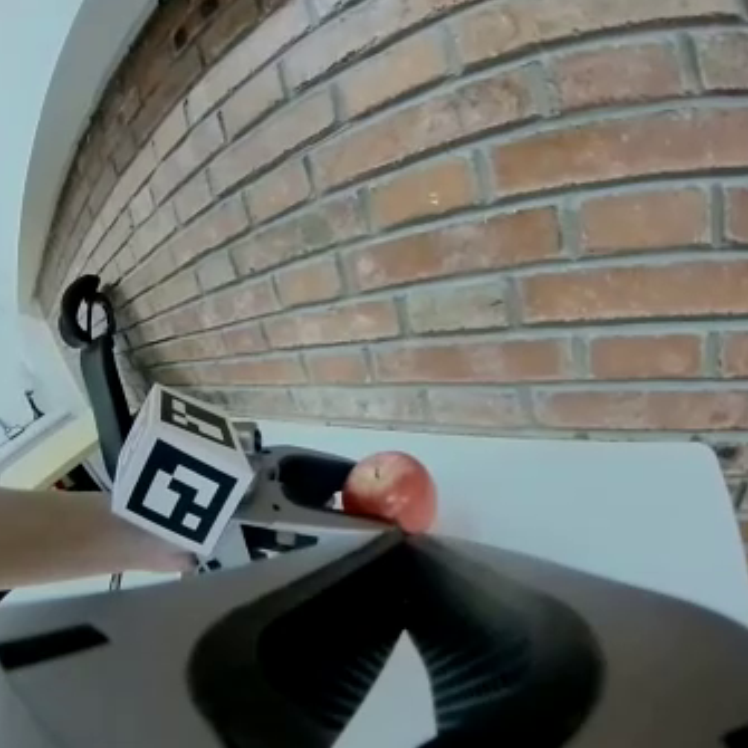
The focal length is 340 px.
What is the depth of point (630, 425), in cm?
30.7
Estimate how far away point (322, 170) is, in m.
0.32
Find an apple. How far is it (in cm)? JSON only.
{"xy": [387, 487], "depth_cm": 25.3}
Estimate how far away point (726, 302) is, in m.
0.22
